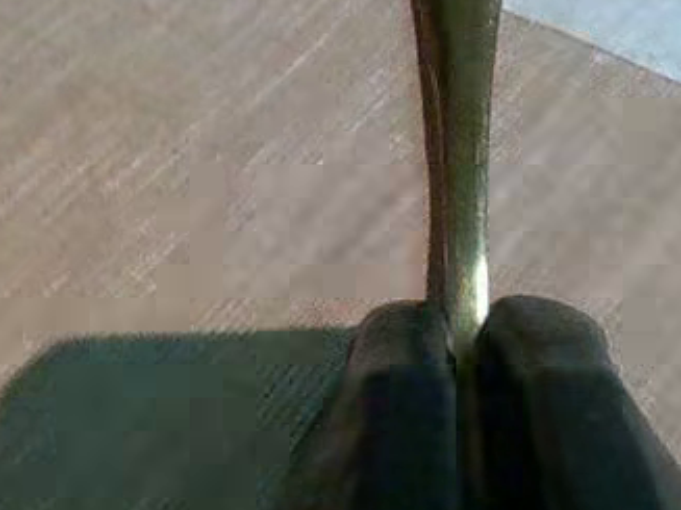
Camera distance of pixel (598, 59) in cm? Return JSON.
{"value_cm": 12.9}

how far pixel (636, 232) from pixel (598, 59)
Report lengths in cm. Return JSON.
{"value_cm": 3.2}

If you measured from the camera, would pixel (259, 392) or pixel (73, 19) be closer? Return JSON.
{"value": "pixel (259, 392)"}

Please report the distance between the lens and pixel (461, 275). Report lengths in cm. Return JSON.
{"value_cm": 11.3}

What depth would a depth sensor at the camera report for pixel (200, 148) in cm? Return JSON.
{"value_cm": 13.3}

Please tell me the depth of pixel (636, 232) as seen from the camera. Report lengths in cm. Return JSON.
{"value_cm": 11.2}

